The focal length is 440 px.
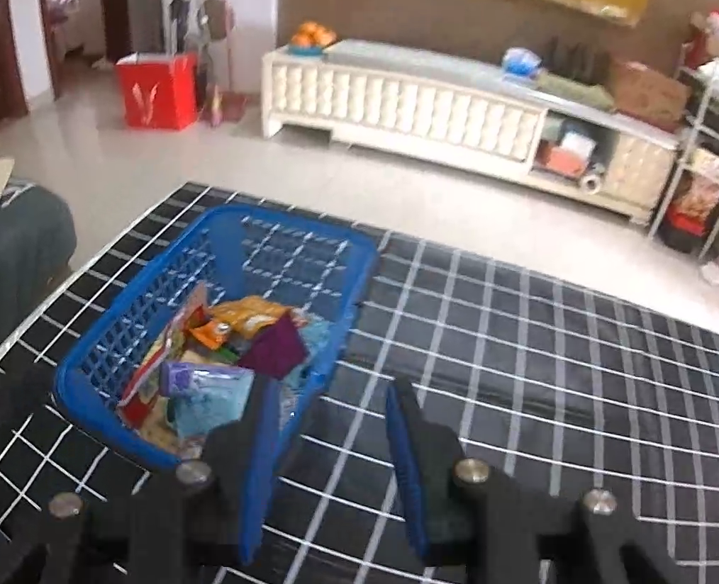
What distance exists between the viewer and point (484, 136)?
154.0 cm

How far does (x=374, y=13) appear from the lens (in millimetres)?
1629

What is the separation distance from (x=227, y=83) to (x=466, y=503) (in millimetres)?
2321

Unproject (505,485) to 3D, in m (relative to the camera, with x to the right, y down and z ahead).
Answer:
(0.027, 0.035, 0.070)

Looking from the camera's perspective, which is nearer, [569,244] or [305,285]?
[305,285]

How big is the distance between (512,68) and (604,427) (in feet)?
4.73

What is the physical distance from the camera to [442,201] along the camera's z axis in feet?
4.96

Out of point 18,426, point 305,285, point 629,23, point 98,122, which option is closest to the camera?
point 18,426

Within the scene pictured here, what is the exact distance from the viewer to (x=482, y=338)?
48.0 centimetres

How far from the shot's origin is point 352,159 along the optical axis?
168.5 centimetres

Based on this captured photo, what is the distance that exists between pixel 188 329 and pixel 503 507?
1.182 feet

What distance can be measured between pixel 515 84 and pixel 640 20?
28.21 inches

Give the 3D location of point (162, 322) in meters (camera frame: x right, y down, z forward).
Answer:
(-0.174, 0.028, 0.356)

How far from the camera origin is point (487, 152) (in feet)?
5.19

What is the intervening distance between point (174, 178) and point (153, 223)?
1.07 m

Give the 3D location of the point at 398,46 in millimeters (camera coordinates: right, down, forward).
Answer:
(184, -1071, 1682)

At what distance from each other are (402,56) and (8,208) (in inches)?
57.87

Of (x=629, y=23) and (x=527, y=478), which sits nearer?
(x=527, y=478)

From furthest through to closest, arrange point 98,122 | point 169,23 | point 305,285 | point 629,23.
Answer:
point 98,122 > point 169,23 > point 629,23 > point 305,285

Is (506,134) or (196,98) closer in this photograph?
(506,134)

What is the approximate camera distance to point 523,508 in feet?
0.21

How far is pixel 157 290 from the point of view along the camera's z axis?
0.34m

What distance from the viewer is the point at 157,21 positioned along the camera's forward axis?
101.06 inches
